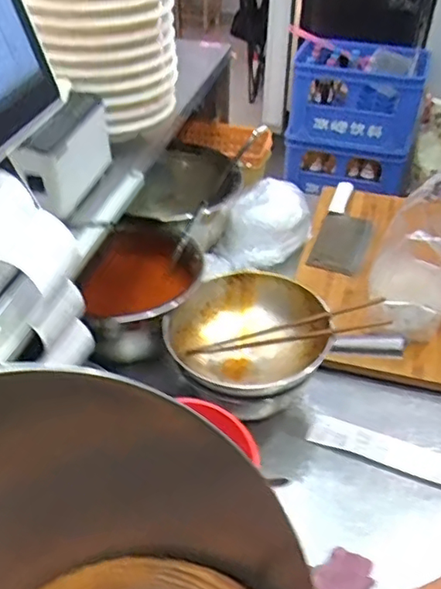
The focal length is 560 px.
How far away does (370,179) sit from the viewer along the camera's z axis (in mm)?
1919

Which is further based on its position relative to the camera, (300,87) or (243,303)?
(300,87)

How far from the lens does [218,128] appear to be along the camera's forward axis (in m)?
1.269

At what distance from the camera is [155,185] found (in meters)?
1.192

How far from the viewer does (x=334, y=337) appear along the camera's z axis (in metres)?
0.772

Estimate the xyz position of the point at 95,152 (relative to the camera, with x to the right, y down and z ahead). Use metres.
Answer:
(-0.160, -0.178, 0.758)

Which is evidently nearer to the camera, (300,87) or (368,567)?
(368,567)

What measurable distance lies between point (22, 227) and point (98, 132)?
0.273m

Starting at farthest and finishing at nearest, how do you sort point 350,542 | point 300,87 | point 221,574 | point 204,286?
point 300,87 > point 204,286 > point 350,542 > point 221,574

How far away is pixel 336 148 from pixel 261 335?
121.4 cm

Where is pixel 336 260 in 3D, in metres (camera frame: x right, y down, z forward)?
(0.224, -0.060, 1.096)

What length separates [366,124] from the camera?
71.57 inches

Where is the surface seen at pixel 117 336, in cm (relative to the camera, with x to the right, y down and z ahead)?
(-15.9, 6.7, 86.7)

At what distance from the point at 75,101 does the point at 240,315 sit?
1.211ft

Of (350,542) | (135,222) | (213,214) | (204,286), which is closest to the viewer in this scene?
(350,542)

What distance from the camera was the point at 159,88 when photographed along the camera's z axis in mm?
818

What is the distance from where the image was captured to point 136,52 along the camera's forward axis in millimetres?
789

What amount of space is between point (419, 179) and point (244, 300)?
4.257 feet

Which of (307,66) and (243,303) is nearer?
(243,303)

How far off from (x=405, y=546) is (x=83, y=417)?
1.532 ft

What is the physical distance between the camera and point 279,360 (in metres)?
0.820

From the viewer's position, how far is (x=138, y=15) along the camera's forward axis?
74.4 cm

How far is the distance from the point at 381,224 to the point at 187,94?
477 mm
